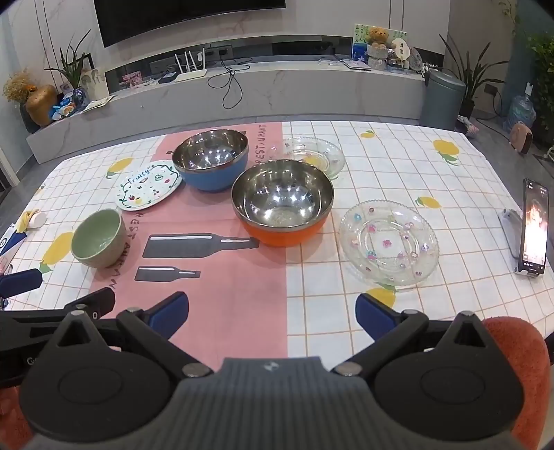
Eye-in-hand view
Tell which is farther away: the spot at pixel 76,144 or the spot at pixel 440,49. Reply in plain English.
Given the spot at pixel 76,144 and the spot at pixel 440,49, the farther one from the lens is the spot at pixel 76,144.
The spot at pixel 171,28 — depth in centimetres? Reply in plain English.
From the lens, the spot at pixel 171,28 is about 121.7 cm away.
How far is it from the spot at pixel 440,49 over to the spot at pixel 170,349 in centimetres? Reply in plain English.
A string stretched from the spot at pixel 440,49 to the spot at pixel 170,349 would measure 223.0 cm.
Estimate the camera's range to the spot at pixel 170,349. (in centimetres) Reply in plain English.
The spot at pixel 170,349 sits 6.5 cm from the camera.
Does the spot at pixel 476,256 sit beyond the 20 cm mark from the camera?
yep
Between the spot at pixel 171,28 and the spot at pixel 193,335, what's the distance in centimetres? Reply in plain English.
The Euclidean distance from the spot at pixel 171,28 to the spot at pixel 193,335 measures 184.7 cm.
